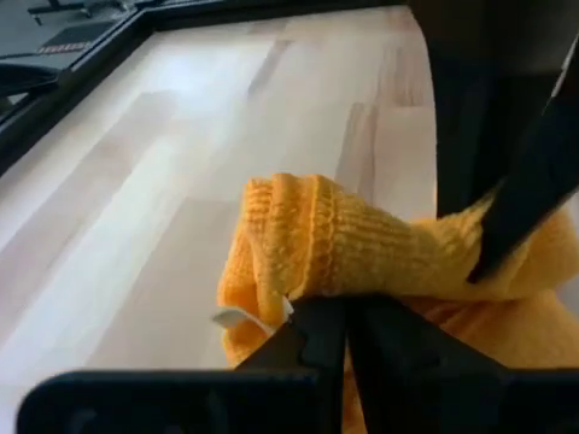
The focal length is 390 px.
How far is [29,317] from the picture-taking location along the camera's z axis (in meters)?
0.180

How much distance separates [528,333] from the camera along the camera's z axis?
0.108m

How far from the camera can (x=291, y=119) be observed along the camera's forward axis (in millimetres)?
243

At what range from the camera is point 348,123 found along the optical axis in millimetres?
227

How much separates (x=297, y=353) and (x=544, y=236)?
3.01 inches

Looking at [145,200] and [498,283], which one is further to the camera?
[145,200]

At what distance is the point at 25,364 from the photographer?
0.163 meters

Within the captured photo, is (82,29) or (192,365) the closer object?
(192,365)

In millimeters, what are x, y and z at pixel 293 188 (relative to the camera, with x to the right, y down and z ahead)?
(1, -7, 92)

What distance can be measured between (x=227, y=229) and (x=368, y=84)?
13.7 centimetres

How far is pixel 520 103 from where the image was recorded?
80mm

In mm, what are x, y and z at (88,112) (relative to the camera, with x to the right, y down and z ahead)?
(-158, -82, 315)

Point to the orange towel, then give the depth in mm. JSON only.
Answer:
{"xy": [403, 261], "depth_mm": 88}

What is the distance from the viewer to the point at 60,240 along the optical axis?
21.3 centimetres

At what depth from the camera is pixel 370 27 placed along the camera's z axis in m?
0.309

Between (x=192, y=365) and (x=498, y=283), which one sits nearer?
(x=498, y=283)

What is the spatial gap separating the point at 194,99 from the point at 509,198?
9.85 inches

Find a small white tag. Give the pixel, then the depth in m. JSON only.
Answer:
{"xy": [229, 318], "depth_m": 0.108}

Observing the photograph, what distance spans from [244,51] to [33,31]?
162.70 inches
